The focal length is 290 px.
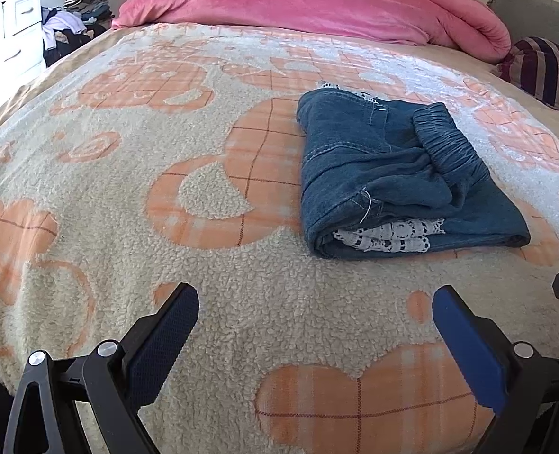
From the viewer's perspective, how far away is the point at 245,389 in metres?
0.129

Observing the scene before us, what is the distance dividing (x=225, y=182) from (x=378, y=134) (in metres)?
0.123

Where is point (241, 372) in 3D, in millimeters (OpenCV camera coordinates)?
(-21, 73, 134)

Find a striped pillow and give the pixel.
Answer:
(550,70)

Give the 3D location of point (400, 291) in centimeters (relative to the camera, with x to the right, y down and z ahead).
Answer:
(7.3, 4.0, 16.4)

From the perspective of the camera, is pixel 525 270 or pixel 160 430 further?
pixel 525 270

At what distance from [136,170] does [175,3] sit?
2.574ft

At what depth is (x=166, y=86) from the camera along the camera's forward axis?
337 millimetres

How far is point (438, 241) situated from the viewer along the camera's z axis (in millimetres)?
174

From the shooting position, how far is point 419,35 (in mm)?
797

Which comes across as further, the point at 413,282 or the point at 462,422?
the point at 413,282

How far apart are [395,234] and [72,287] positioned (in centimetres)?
20.6

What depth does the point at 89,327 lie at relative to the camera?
0.133 m

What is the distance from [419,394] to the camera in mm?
126

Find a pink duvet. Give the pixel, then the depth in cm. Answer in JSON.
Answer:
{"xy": [318, 8], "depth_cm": 66.5}

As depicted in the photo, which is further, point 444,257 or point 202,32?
point 202,32

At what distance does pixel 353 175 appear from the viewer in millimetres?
159

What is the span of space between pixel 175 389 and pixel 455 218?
19.9 cm

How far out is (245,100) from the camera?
1.039 feet
